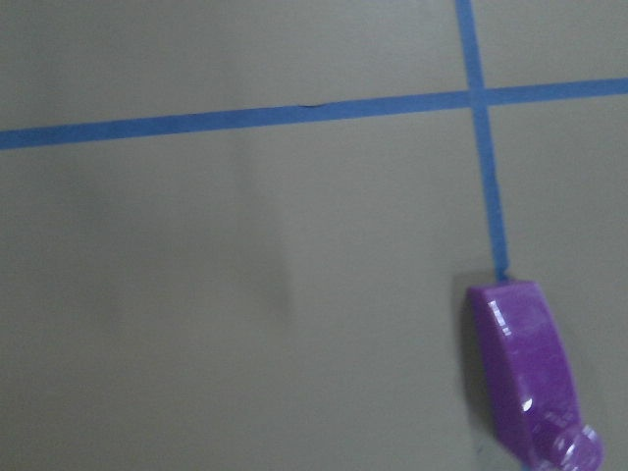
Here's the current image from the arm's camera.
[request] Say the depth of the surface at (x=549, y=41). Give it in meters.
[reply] I'd say 0.270 meters.
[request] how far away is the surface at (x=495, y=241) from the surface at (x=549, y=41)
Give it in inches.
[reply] About 4.9 inches.
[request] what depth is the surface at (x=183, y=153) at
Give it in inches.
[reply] Roughly 9.9 inches from the viewpoint.
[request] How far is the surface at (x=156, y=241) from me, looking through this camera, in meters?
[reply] 0.249 meters, roughly.
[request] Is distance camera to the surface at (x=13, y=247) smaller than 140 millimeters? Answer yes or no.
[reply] no
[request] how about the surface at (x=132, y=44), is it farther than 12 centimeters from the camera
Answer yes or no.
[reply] yes
